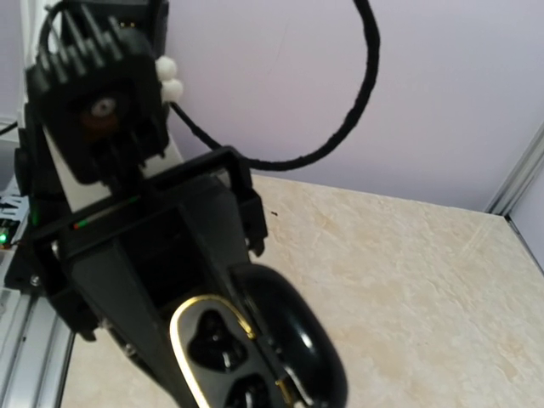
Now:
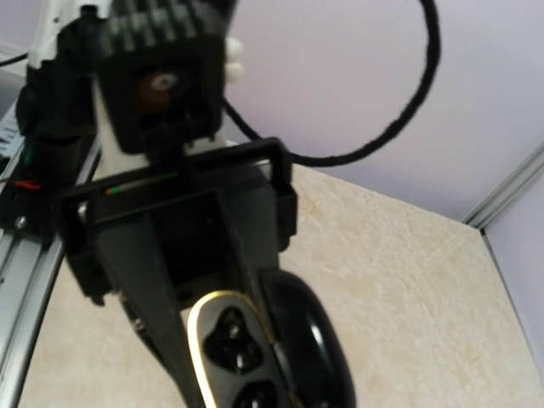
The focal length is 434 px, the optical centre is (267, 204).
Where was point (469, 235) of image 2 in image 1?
[494, 223]
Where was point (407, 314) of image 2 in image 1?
[440, 314]
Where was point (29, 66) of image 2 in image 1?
[19, 130]
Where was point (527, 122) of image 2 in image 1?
[529, 98]
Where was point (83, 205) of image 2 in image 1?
[55, 243]
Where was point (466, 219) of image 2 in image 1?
[488, 208]
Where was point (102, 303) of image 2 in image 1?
[93, 339]
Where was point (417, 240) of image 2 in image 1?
[440, 237]
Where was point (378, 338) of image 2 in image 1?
[413, 343]
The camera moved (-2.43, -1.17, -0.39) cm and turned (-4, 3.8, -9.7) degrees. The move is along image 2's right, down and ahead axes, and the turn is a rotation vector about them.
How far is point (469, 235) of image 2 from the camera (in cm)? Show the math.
Same point in image 1: (494, 223)
Lens distortion: too large to triangulate
Estimated depth ≈ 79.6 cm
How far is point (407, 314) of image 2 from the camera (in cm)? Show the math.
Same point in image 1: (440, 314)
Lens distortion: too large to triangulate
Estimated depth ≈ 56.9 cm
